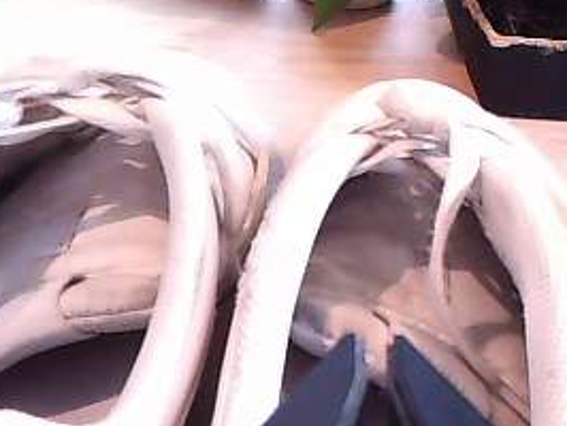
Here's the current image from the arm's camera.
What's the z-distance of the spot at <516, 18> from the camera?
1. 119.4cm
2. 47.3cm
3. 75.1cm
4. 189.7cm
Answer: 2.
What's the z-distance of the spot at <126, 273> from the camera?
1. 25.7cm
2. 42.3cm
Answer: 1.
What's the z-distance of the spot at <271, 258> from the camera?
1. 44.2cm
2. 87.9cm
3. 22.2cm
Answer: 3.
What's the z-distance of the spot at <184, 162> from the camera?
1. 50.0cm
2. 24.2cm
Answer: 2.
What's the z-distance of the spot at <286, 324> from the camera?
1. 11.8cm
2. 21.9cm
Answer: 2.
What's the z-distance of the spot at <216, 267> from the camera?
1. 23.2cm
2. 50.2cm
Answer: 1.
